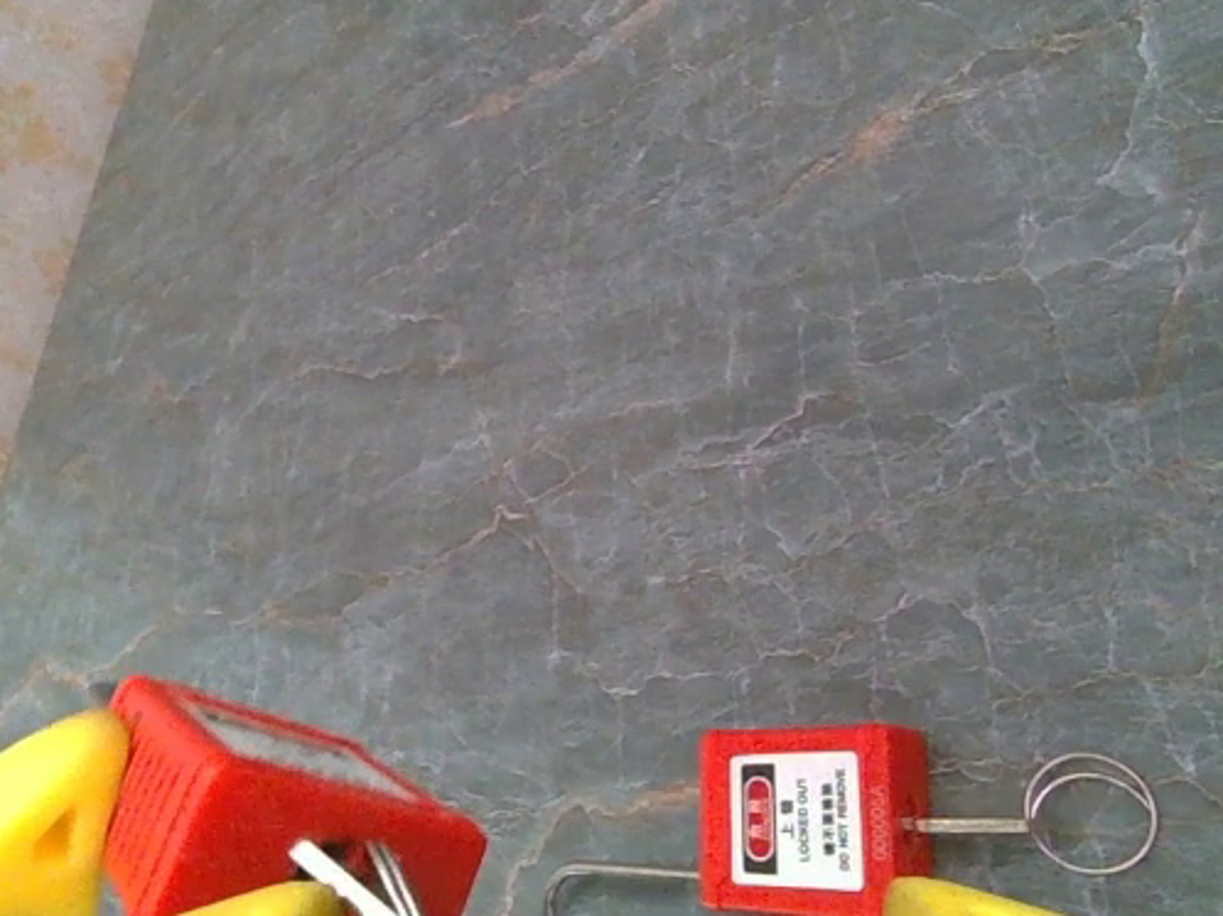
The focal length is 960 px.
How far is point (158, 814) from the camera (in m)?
0.105
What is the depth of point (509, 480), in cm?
30.4
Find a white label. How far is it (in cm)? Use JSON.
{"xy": [792, 799], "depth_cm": 20.0}
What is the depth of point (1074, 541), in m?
0.196
